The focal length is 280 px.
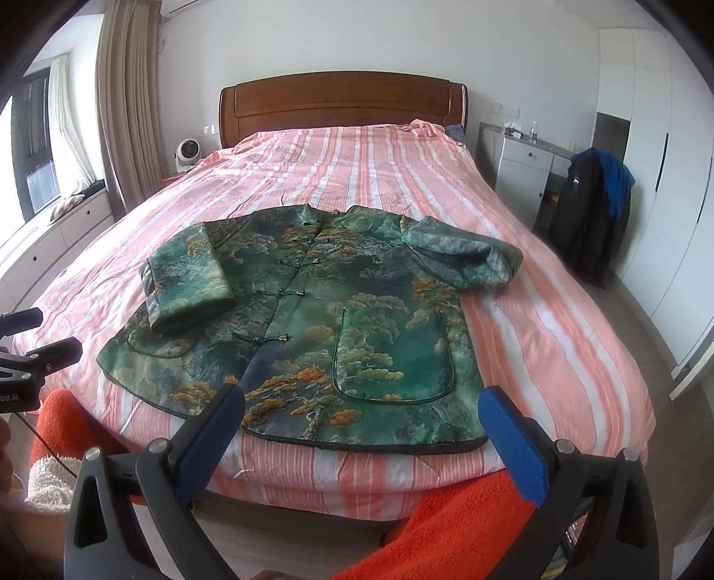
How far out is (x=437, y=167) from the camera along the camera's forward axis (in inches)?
48.66

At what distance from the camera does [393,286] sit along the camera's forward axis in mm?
426

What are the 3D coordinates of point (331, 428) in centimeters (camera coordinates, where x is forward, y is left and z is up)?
(25.1, 2.9, -12.0)

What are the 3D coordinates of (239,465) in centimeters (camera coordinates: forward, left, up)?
(25.3, 13.8, -18.1)

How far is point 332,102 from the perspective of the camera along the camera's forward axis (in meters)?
1.491

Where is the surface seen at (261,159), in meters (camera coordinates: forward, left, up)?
(1.279, 0.548, 0.817)

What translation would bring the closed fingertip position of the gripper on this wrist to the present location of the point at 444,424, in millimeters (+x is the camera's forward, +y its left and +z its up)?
(122, -85, -82)

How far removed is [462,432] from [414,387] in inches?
2.90

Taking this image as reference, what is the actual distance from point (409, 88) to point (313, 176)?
3.897ft

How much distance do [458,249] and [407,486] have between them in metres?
0.385

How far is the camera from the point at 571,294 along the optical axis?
1.514ft

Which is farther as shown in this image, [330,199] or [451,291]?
[330,199]

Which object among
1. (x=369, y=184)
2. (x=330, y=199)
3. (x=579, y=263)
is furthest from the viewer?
(x=579, y=263)

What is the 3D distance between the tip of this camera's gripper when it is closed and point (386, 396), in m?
0.165

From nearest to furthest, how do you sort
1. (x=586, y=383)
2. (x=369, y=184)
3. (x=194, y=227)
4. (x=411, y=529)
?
(x=411, y=529)
(x=586, y=383)
(x=194, y=227)
(x=369, y=184)

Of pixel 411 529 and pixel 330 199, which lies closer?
pixel 411 529

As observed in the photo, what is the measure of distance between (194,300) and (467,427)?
39.3 cm

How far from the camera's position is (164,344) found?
0.312m

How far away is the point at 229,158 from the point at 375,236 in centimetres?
151.3

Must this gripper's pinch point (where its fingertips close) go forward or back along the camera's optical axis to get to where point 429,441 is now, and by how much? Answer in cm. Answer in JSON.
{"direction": "forward", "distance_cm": 11.0}

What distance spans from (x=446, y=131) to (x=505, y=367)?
1.788 meters

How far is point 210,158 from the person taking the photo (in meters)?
1.539

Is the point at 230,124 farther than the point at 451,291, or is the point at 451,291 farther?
the point at 230,124

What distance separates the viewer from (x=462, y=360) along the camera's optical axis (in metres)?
0.312

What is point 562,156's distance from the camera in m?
1.321

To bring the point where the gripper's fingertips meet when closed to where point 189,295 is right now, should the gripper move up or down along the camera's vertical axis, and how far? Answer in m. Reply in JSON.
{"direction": "up", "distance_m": 0.056}

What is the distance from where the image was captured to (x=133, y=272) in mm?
490
